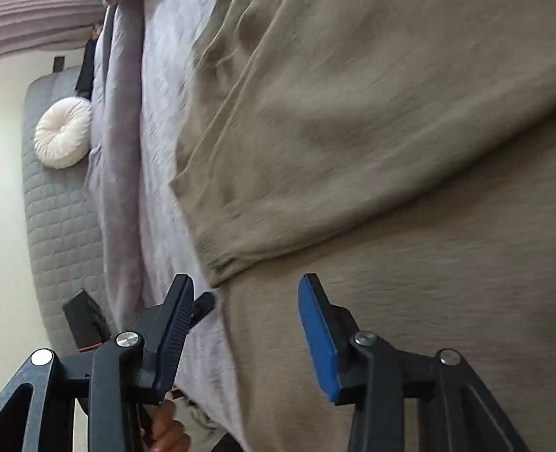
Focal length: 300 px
[request] What's the as-the-crow-flies distance from pixel <47, 423> to pixel <408, 439>?
A: 28.1 cm
B: 16.4 cm
[reply] B
[request] Could you tell me how far apart pixel <202, 400> and pixel <472, 191> really are?
A: 20.0 cm
B: 42.1 cm
C: 29.0 cm
D: 61.1 cm
[reply] B
[request] Report the depth value at pixel <472, 191>.
A: 15.6 cm
B: 9.4 cm
[reply] B
